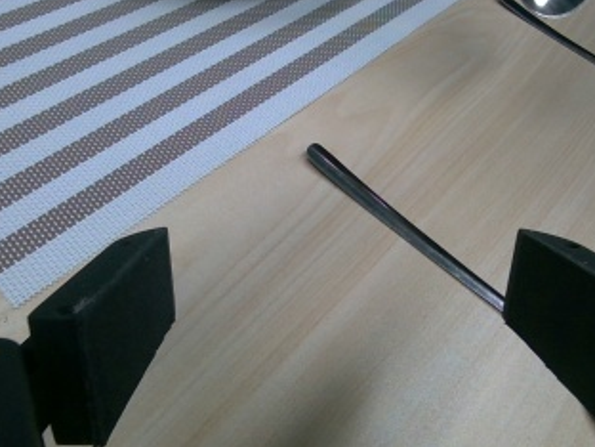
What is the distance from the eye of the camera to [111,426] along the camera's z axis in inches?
2.81

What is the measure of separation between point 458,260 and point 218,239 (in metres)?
0.10

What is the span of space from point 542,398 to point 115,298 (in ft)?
0.49

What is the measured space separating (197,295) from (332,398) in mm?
59

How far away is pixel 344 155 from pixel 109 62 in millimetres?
121

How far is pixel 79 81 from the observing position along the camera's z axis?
0.627 ft

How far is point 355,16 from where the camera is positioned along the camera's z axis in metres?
0.24

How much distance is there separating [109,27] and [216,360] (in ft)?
0.58

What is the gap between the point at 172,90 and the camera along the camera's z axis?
19.5cm

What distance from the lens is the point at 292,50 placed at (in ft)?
0.72

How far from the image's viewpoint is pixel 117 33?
0.687 feet

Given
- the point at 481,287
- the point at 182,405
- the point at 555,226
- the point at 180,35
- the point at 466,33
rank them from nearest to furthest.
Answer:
the point at 182,405 < the point at 481,287 < the point at 555,226 < the point at 180,35 < the point at 466,33

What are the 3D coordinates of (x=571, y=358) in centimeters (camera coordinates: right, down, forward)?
(5.2, 2.6, 7.7)

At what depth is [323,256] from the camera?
163 millimetres

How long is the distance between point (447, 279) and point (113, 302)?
0.13 m

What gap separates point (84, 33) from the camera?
207 millimetres

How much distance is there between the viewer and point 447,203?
0.602 feet

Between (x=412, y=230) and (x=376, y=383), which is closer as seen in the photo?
(x=376, y=383)

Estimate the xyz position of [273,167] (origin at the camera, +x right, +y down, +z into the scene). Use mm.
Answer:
(-10, -25, 181)

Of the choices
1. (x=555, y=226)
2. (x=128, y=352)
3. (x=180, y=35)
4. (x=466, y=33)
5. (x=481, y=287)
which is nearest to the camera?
(x=128, y=352)

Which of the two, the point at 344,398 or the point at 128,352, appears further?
the point at 344,398

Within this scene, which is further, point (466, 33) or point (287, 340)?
point (466, 33)

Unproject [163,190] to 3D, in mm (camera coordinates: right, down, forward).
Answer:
(-54, -14, 169)
